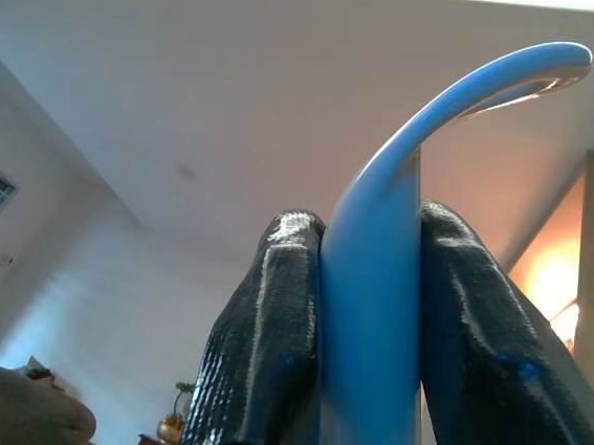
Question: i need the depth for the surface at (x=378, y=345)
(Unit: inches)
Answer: About 2.9 in.

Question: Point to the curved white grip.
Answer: Curved white grip not found.

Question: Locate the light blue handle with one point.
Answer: (x=391, y=239)

